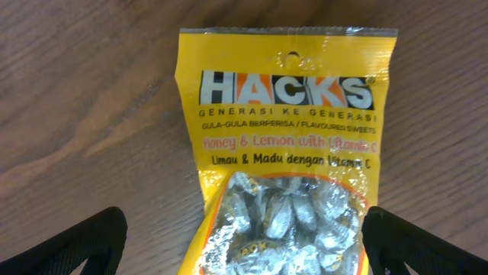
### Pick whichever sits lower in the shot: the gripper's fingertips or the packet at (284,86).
the gripper's fingertips

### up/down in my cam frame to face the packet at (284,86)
up

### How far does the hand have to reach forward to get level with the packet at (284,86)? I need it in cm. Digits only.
4.8

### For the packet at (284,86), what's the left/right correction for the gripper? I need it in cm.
2.0 to the right

